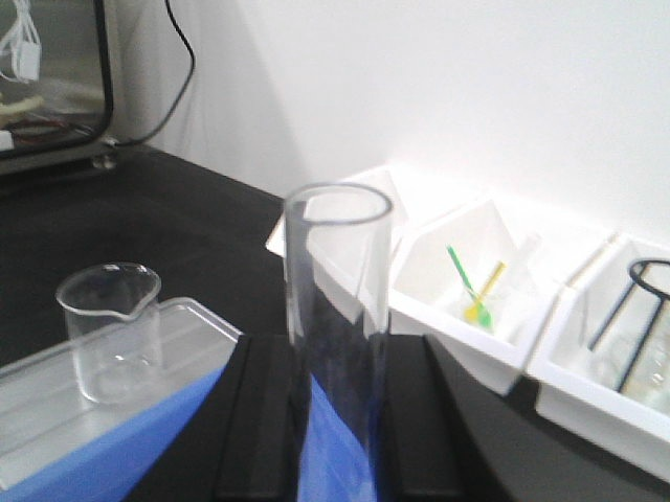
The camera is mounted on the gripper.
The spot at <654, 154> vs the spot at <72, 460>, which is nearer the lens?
the spot at <72, 460>

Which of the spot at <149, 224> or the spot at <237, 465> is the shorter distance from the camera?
the spot at <237, 465>

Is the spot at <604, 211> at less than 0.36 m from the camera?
no

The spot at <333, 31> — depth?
about 0.754 m

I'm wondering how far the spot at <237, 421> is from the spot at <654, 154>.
about 0.579 m

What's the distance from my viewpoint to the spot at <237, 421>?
about 0.083 m

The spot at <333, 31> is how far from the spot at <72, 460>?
about 0.625 m

